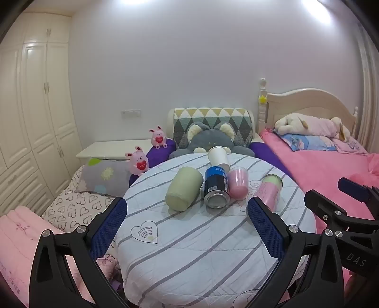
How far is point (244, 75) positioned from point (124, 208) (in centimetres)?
133.3

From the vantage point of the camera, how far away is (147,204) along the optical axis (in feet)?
1.19

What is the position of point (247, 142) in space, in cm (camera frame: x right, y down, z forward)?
(48.1, -10.5, 109.2)

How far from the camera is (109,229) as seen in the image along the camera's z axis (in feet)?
0.25

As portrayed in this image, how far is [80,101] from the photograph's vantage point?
1.36m

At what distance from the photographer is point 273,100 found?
42.40 inches

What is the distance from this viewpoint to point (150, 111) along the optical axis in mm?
1338

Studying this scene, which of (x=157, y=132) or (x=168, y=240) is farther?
(x=157, y=132)

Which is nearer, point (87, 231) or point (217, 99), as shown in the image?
point (87, 231)

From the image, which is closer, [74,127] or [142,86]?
[142,86]

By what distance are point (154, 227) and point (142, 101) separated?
1269 millimetres

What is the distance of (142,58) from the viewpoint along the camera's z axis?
109.5 cm

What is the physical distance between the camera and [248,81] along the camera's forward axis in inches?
42.61

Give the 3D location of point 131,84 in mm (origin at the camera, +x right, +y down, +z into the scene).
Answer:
(-535, -695, 1226)

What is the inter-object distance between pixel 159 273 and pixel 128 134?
1483 millimetres

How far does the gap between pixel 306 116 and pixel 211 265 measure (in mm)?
1477

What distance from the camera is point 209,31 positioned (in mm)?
908
